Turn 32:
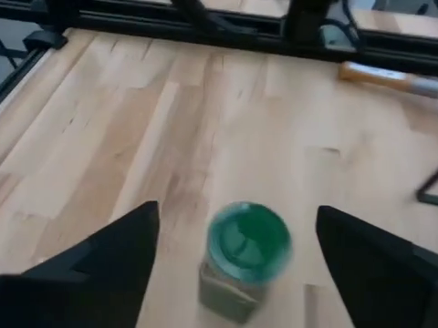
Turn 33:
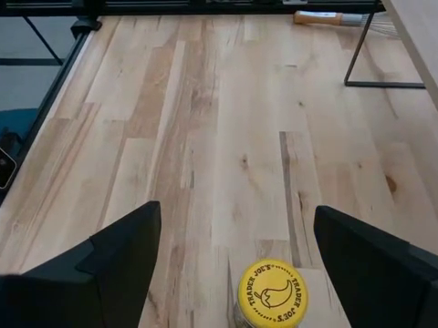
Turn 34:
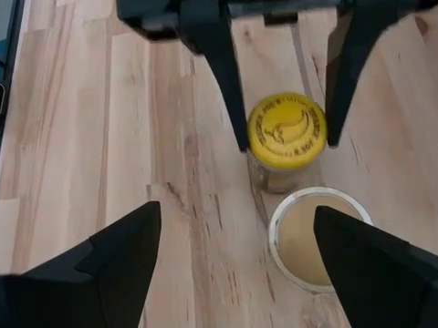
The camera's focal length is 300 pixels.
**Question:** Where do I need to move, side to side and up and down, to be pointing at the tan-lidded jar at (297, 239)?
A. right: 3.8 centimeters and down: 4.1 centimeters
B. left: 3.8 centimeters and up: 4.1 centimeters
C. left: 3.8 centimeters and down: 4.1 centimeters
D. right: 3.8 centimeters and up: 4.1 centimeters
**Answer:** A

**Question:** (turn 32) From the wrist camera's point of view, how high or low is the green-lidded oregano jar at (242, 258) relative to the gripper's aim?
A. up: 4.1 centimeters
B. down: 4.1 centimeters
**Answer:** B

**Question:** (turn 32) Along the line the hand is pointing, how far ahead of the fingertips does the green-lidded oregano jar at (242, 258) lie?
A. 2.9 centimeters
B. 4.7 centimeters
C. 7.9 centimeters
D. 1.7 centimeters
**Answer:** A

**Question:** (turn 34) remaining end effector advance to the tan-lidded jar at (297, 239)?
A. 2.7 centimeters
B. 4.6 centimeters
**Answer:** B

